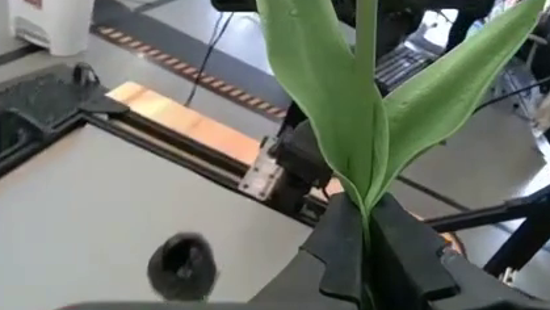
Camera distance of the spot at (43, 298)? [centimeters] 49.7 cm.
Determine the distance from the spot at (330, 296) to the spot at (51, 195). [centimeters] 62.4 cm.
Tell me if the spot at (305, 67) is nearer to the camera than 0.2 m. Yes.
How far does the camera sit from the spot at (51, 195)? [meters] 0.604 m.
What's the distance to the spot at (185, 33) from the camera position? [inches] 117.2 in.
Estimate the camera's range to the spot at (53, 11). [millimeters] 2172 mm.
